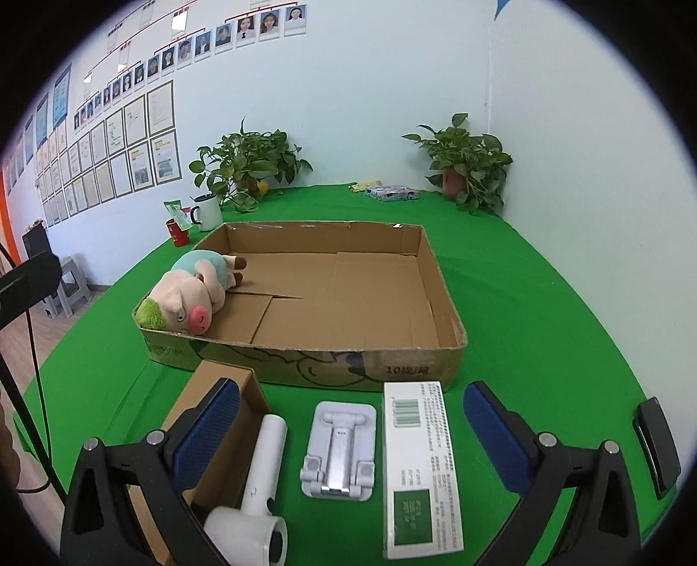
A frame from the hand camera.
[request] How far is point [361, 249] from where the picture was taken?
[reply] 553 mm
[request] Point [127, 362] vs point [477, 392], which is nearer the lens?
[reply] point [477, 392]
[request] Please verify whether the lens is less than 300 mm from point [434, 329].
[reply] no
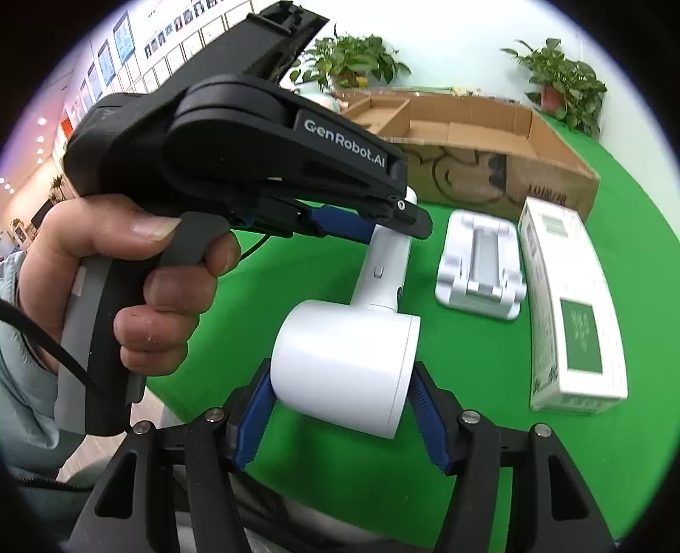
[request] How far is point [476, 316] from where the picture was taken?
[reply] 160 mm
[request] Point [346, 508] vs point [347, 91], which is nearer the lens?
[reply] point [346, 508]
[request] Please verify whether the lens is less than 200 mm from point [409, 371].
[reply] yes
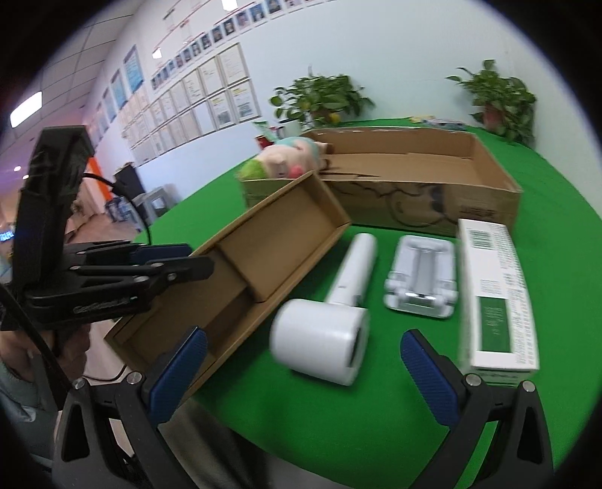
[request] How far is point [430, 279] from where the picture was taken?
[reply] 192 mm
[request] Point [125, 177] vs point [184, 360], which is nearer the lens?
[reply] point [184, 360]
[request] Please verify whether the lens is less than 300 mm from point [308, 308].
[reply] yes
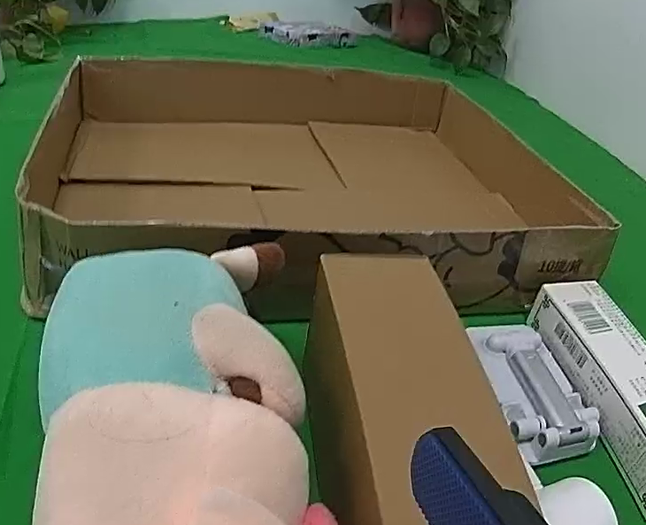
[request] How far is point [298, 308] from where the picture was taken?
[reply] 339 mm
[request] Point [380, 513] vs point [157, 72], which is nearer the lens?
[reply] point [380, 513]
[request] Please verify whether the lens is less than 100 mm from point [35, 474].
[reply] no
